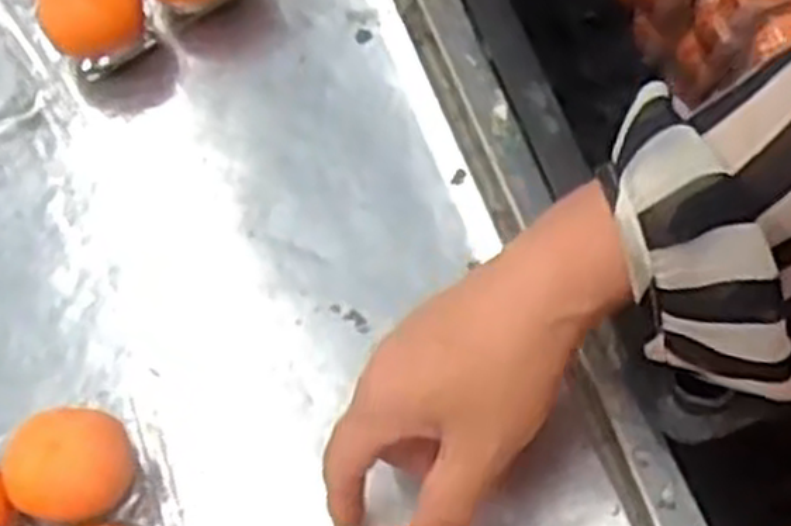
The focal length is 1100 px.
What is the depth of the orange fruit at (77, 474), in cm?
46.9
